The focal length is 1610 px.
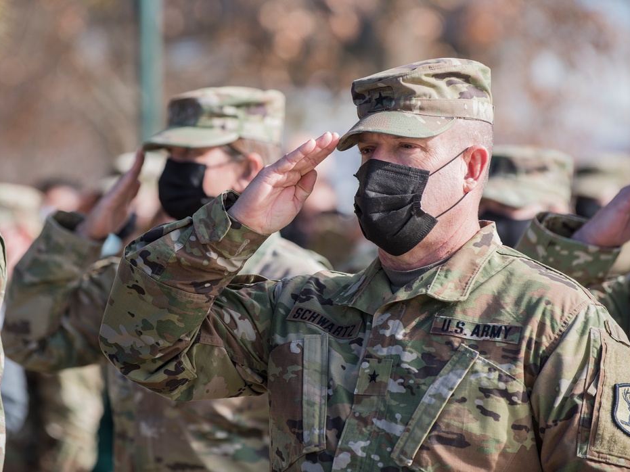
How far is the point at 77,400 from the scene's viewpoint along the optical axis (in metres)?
12.9

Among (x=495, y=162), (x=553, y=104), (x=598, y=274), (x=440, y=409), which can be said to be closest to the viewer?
(x=440, y=409)

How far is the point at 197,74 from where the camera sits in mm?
34170

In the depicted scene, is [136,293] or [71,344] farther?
[71,344]

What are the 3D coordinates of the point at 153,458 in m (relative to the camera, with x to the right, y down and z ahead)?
(-0.72, 0.99, 7.11)

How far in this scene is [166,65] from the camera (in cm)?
3495

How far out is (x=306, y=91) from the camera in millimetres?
34845

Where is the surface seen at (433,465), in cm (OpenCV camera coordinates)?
(33, 64, 449)

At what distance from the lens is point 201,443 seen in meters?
6.97

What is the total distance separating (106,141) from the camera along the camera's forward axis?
32.1m

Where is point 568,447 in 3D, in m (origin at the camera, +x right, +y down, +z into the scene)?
(0.68, 0.57, 4.32)

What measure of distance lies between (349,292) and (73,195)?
13203 mm

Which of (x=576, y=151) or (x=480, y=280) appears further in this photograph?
(x=576, y=151)

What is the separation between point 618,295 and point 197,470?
197cm

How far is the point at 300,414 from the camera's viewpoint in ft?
16.2

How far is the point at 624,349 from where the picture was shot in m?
4.59

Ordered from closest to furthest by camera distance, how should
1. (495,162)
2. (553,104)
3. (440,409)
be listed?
(440,409)
(495,162)
(553,104)

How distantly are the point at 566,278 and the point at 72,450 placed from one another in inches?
333

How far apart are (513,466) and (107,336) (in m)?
1.39

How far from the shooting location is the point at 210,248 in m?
4.78

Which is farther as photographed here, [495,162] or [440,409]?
[495,162]

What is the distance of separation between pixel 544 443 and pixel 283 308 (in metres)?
1.22

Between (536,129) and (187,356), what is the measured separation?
25.9 meters
